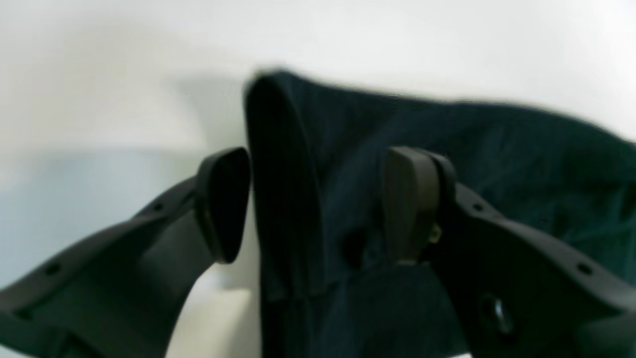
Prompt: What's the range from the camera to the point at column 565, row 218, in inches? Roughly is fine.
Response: about 8 in

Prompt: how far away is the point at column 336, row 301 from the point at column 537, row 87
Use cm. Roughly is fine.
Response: about 24 cm

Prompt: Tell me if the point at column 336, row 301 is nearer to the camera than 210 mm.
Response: yes

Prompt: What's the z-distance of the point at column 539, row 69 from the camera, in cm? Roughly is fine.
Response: about 23 cm

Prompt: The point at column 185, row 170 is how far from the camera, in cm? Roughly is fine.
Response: about 14 cm

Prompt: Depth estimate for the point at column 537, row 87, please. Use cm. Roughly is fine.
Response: about 22 cm

